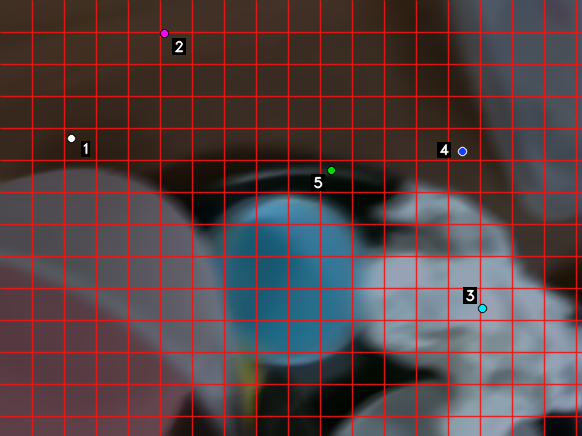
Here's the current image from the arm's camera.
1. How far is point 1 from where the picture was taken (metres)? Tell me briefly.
Approximately 0.38 m.
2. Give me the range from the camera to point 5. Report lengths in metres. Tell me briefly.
0.42 m from the camera.
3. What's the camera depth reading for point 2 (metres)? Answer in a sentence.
It's roughly 0.41 m from the lens.
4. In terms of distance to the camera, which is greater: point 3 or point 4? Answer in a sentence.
Point 4 sits farther back.
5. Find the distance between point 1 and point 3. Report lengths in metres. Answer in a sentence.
My estimate is 0.25 m.
